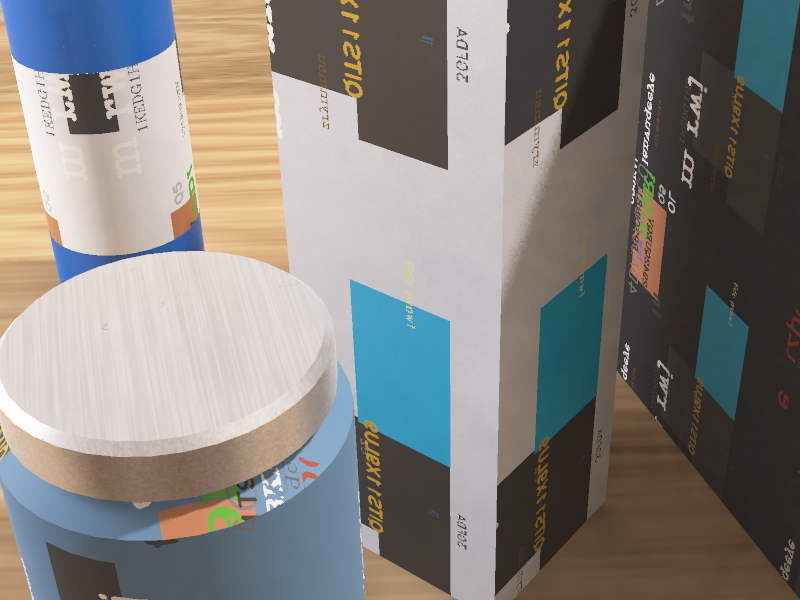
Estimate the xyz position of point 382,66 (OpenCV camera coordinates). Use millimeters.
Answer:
(-4, -56, 305)

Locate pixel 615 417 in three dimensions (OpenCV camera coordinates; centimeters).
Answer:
(7.8, 4.3, 46.0)

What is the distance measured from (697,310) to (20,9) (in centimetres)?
25.1

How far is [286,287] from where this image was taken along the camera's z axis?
27.0 centimetres

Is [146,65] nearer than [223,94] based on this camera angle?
Yes

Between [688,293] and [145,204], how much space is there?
204 mm

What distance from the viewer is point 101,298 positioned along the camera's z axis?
0.27 meters

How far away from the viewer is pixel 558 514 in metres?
0.40

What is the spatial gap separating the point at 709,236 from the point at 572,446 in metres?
0.08

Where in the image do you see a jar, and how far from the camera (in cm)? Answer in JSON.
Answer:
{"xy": [180, 436], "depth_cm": 23.0}

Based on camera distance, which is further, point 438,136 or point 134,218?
point 134,218

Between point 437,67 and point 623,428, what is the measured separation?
0.665ft

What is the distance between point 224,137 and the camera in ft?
2.15

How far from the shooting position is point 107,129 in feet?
1.50

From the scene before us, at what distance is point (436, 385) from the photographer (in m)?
0.35

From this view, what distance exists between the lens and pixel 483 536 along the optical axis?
36.6 centimetres

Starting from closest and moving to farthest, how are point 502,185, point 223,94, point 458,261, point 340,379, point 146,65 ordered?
point 340,379 < point 502,185 < point 458,261 < point 146,65 < point 223,94

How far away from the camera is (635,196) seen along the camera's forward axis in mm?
437
